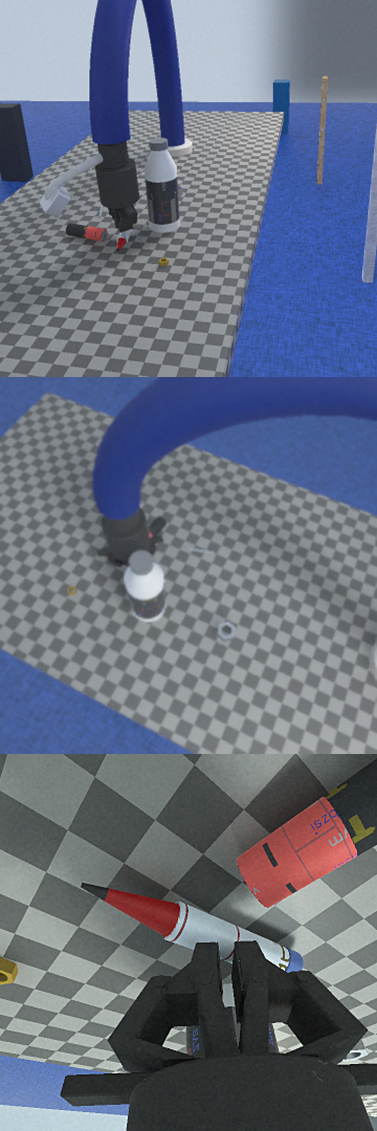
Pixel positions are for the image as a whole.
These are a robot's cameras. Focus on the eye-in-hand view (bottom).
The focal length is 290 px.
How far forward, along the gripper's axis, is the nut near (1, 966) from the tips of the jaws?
1.2 cm
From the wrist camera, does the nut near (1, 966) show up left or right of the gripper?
left
